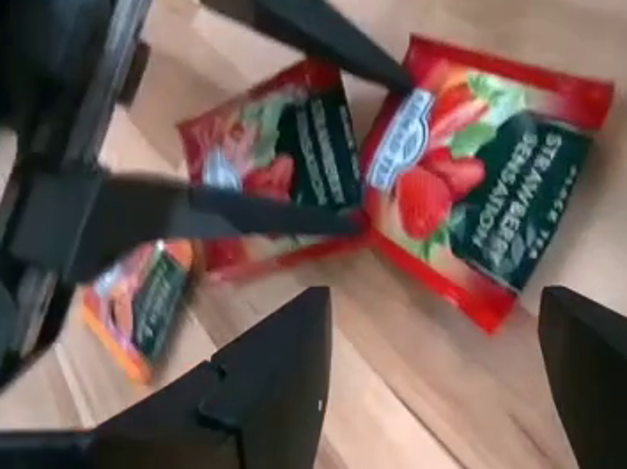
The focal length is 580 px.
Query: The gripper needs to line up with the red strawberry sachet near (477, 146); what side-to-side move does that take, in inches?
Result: right: 0.5 in
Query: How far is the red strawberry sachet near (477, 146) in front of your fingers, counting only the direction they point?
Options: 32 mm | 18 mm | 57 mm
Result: 57 mm
